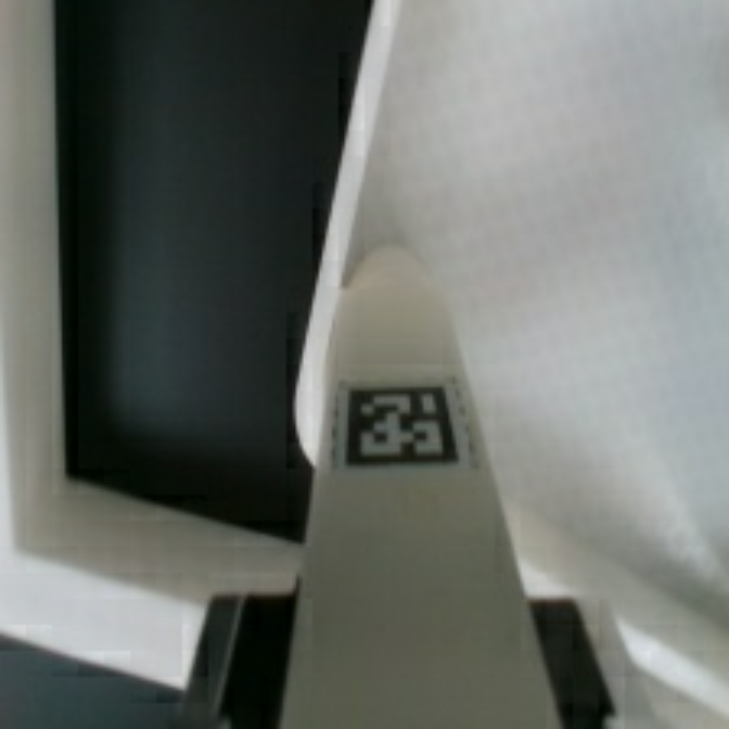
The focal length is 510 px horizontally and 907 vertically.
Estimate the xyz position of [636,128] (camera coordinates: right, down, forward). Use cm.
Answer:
(8.4, -4.1, 16.3)

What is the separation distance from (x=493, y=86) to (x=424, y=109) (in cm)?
2.0

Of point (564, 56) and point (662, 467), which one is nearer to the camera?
point (564, 56)

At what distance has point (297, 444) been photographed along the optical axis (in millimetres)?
195

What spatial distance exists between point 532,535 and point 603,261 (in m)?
0.05

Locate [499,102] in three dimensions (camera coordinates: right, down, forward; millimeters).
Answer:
(36, -40, 143)

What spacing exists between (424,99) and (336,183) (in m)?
0.03

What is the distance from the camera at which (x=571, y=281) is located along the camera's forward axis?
0.15 metres

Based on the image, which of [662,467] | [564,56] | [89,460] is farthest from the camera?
[89,460]

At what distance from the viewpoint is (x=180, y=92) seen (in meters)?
0.17

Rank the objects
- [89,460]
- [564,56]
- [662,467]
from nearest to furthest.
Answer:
[564,56], [662,467], [89,460]

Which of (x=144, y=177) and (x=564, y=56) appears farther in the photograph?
(x=144, y=177)

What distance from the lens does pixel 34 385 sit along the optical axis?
17.9cm

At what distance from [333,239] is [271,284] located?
1.28 inches

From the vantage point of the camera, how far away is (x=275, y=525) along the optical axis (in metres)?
0.20

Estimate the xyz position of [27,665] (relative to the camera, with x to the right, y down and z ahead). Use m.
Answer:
(-0.148, 0.075, 0.222)

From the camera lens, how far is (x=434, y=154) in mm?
146

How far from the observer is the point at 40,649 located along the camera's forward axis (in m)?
0.22

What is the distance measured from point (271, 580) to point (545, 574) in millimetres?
97

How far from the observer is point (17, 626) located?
181 millimetres

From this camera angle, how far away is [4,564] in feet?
0.57

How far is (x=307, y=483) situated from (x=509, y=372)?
0.08 meters
